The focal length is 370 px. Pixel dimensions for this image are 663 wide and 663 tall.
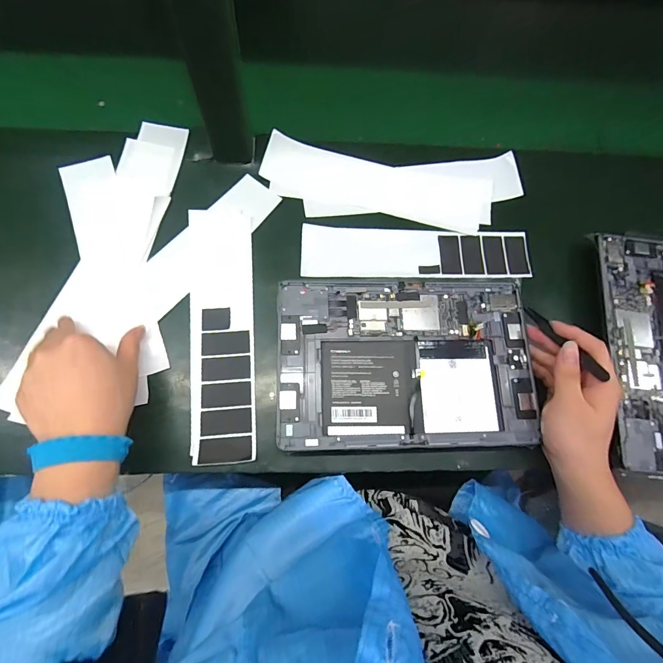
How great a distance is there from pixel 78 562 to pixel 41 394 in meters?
0.125

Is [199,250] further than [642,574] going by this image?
Yes

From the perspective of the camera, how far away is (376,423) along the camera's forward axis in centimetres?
35.5

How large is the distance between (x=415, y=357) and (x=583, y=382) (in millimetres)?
152

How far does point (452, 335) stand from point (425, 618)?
24.0 centimetres

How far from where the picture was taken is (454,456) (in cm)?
38.2

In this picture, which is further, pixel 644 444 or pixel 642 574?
pixel 644 444

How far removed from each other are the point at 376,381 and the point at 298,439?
0.304 feet

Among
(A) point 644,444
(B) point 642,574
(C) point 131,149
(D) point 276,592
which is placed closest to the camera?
(D) point 276,592

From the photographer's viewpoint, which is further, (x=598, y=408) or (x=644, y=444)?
(x=644, y=444)

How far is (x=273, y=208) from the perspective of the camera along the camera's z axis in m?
0.432

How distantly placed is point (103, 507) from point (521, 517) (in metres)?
0.397

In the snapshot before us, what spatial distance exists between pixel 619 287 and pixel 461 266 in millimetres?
172

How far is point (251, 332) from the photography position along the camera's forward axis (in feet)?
1.296

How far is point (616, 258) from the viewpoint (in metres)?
0.424

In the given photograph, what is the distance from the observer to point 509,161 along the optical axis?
464 millimetres

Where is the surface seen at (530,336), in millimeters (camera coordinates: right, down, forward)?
(207, 5, 389)

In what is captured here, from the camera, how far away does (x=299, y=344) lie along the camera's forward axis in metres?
0.370

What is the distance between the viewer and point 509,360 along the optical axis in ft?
1.260

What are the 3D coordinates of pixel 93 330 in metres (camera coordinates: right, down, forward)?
(-0.238, -0.001, 0.372)

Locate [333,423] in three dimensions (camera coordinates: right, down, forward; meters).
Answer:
(0.002, 0.086, 0.352)

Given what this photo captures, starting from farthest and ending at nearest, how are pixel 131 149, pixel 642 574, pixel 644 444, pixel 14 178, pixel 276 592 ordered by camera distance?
pixel 14 178, pixel 131 149, pixel 644 444, pixel 642 574, pixel 276 592

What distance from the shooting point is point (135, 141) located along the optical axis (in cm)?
44.3
